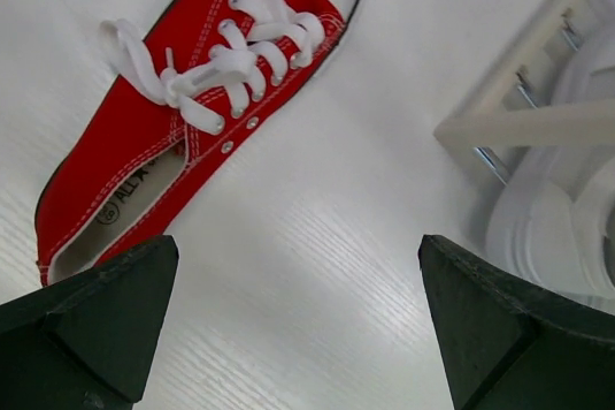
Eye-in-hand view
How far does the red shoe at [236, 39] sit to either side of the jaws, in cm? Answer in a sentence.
Measured left/right from the fingertips, the red shoe at [236, 39] sits 3.3 cm to the left.
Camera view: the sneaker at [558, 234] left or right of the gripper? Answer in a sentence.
To line up with the sneaker at [558, 234], the gripper must shift right.
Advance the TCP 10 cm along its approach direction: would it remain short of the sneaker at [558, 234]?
Nope
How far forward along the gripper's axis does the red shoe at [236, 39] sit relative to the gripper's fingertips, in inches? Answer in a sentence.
The red shoe at [236, 39] lies ahead of the gripper tips, along the gripper axis, by 4.7 in.
